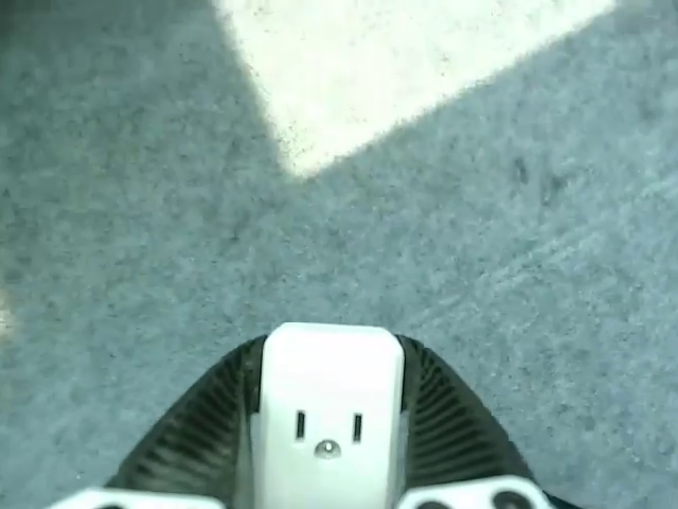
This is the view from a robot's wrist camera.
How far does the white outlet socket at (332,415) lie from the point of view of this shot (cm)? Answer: 10.8
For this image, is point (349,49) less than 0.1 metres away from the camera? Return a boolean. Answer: False
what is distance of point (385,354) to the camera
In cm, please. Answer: 11.1
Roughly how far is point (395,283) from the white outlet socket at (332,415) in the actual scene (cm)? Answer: 10.5
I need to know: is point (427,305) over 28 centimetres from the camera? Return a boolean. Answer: False
